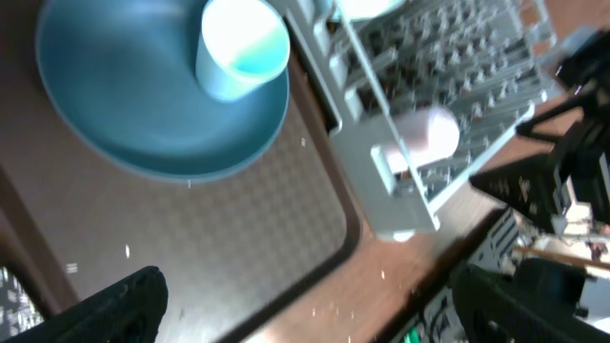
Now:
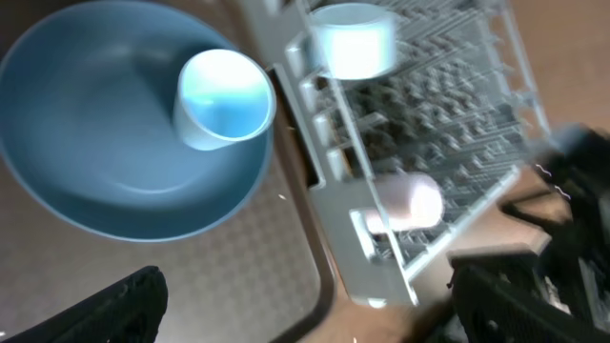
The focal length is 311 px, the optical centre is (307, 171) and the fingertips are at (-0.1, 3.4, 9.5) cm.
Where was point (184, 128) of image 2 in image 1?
[206, 77]
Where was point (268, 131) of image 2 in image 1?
[286, 75]
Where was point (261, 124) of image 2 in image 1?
[280, 64]
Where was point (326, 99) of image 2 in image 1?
[338, 42]
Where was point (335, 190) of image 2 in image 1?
[354, 129]
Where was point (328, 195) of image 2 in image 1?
[347, 136]
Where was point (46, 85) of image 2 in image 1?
[80, 44]
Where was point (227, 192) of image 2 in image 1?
[252, 136]
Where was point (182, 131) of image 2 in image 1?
[205, 81]
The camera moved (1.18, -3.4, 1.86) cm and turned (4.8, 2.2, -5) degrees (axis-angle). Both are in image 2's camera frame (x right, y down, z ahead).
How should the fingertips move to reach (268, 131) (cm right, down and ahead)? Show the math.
Match in image 1: (286, 75)
Lens distortion: small
Without the rotation = (286, 75) rotated by (-4.8, -2.2, 5) degrees = (282, 101)
Shift in y = 101 − 131 = -30 px
Pixels from centre = 101 − 171 = -70 px
Depth = (focal length × move down − pixels from centre × move ahead) ÷ shift = (311 × (-3.4) − (-70) × 1.86) ÷ (-30) = (-1057.4 − (-130.2)) ÷ (-30) = -927.2 ÷ (-30) = 30.9 cm
Right of the camera = (x − centre x) × depth ÷ focal length = (268 − 307) × 30.9 ÷ 311 = -3.9 cm
Down from the camera = (y − centre y) × depth ÷ focal length = (131 − 171) × 30.9 ÷ 311 = -4.0 cm
From the fingertips = (right, down, depth) − fingertips = (-3.9, -4.0, 30.9) − (-0.1, 3.4, 9.5) = (-3.8, -7.4, 21.4) cm
Would closing now pinch that exact spot? no
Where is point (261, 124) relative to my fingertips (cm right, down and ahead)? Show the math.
Match in image 1: (280, 64)
Lens distortion: small
Without the rotation = (280, 64) rotated by (-4.8, -2.2, 5) degrees = (277, 90)
Shift in y = 90 − 124 = -34 px
Pixels from centre = 90 − 171 = -81 px
Depth = (focal length × move down − pixels from centre × move ahead) ÷ shift = (311 × (-3.4) − (-81) × 1.86) ÷ (-34) = (-1057.4 − (-150.66)) ÷ (-34) = -906.74 ÷ (-34) = 26.7 cm
Right of the camera = (x − centre x) × depth ÷ focal length = (261 − 307) × 26.7 ÷ 311 = -3.9 cm
Down from the camera = (y − centre y) × depth ÷ focal length = (124 − 171) × 26.7 ÷ 311 = -4.0 cm
From the fingertips = (right, down, depth) − fingertips = (-3.9, -4.0, 26.7) − (-0.1, 3.4, 9.5) = (-3.8, -7.4, 17.2) cm
Would closing now pinch that exact spot? no
